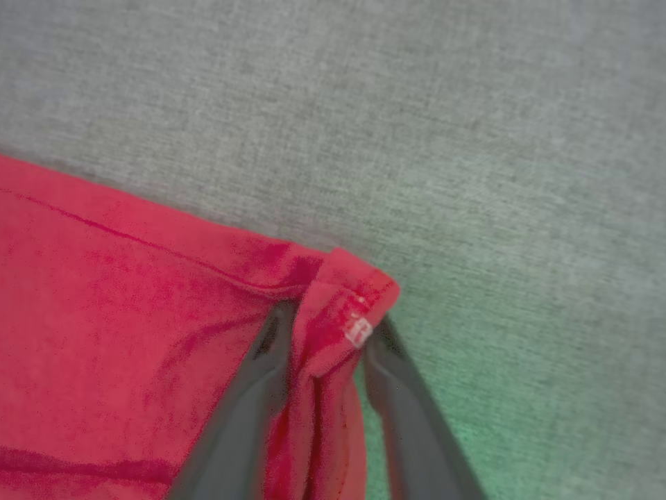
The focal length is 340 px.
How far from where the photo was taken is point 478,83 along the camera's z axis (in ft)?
0.326

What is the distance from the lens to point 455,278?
0.320 feet

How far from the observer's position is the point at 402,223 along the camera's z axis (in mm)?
97

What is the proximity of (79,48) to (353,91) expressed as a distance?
84 millimetres

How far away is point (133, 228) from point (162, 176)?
18 mm

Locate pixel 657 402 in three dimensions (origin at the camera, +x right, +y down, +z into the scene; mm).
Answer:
(94, 44, 99)

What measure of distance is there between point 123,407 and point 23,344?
1.32 inches

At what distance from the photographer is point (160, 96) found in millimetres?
97

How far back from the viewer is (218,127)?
0.319 feet

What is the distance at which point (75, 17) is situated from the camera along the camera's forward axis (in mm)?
98

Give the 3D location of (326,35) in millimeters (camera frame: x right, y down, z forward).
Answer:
(-2, -63, 99)

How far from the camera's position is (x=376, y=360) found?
73 mm

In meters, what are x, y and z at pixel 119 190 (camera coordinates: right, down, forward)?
(-0.062, -0.017, 0.096)

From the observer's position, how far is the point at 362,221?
3.82 inches

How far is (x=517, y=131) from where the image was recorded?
99mm

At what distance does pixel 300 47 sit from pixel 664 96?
11.0 centimetres

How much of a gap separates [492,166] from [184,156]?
0.290 feet

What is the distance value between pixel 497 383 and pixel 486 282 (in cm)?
2.9
